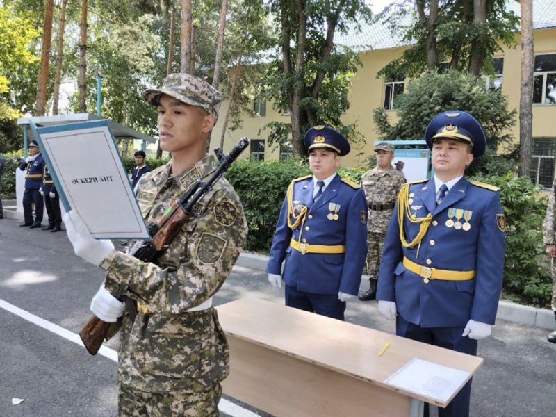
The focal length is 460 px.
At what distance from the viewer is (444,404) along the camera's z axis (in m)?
1.91

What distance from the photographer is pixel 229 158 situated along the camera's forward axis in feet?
5.62

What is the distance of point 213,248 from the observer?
5.00 feet

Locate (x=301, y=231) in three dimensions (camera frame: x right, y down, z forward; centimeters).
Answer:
(19, 18, 361)

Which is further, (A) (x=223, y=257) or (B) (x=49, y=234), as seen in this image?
(B) (x=49, y=234)

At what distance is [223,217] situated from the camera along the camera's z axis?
157 centimetres

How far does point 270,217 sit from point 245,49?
62.1 feet

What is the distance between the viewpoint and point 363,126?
2358 cm

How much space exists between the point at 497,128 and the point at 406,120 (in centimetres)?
168

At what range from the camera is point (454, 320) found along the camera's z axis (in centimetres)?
267

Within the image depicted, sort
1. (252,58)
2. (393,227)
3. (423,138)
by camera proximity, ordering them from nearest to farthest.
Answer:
(393,227), (423,138), (252,58)

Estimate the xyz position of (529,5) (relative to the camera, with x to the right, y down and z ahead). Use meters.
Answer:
(5.03, -4.07, 9.13)

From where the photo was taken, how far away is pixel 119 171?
1376 millimetres

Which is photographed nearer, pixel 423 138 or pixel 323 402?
pixel 323 402

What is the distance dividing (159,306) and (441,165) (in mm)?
1938

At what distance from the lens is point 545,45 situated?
62.2 ft

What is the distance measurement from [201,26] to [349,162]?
11791 mm

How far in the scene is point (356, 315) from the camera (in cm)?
530

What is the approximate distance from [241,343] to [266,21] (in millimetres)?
23702

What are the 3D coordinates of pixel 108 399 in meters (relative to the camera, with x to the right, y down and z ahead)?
(-1.20, 1.35, 3.23)

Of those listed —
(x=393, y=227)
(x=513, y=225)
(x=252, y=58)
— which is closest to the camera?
(x=393, y=227)

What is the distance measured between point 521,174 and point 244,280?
6.39 metres

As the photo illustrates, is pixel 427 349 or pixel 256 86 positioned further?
pixel 256 86
